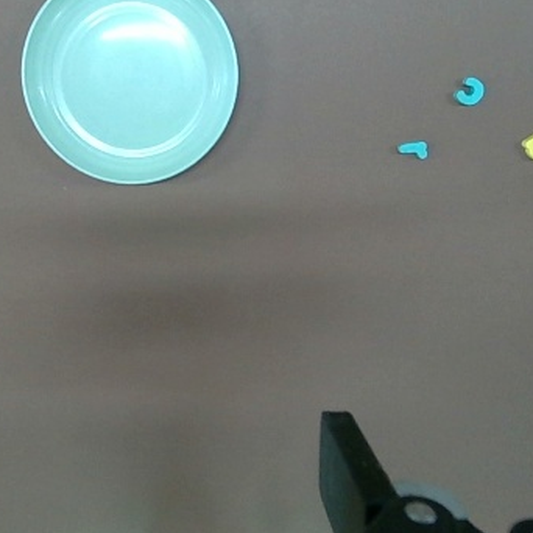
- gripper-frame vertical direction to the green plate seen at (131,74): up
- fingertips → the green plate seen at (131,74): 43.8 cm
